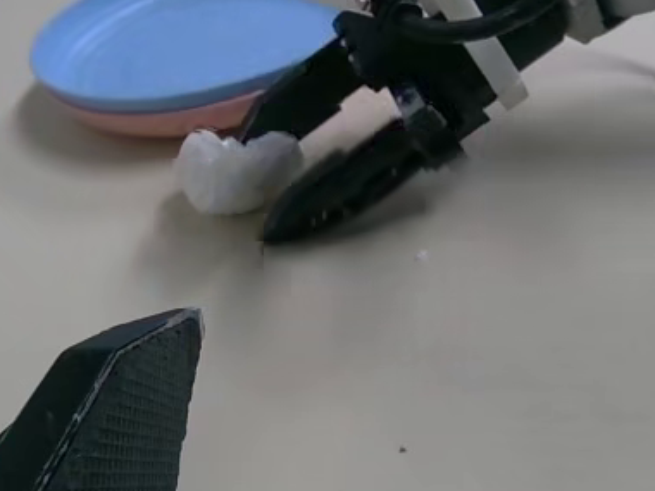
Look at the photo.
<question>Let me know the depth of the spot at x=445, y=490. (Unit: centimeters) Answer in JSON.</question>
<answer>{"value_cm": 18.2}</answer>
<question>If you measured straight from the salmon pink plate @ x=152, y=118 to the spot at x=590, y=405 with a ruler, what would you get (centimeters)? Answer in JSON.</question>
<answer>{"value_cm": 23.1}</answer>
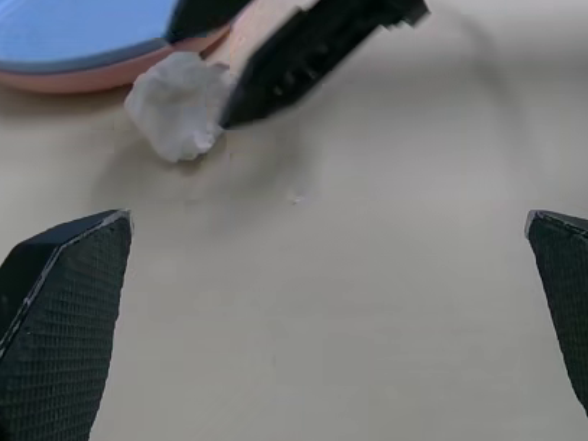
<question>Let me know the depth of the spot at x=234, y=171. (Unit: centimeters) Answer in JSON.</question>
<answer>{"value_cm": 26.6}</answer>
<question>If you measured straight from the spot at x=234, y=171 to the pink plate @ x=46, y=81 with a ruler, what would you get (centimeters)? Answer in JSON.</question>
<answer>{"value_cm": 12.5}</answer>
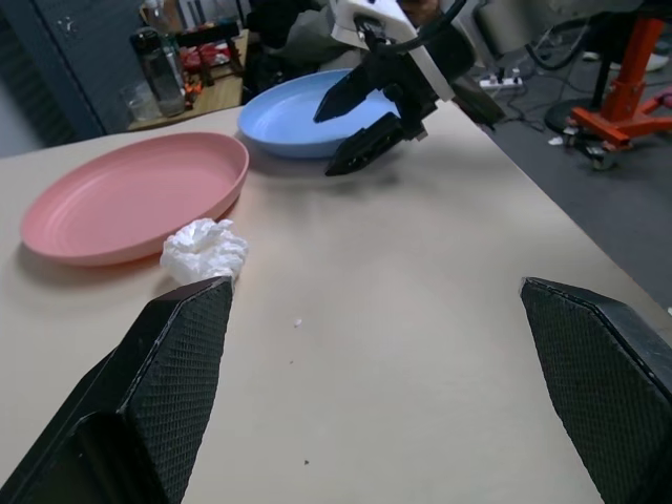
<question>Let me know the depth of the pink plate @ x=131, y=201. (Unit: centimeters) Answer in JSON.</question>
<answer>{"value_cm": 37.6}</answer>
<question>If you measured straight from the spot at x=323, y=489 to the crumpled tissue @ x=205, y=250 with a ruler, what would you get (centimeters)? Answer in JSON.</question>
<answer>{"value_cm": 16.1}</answer>
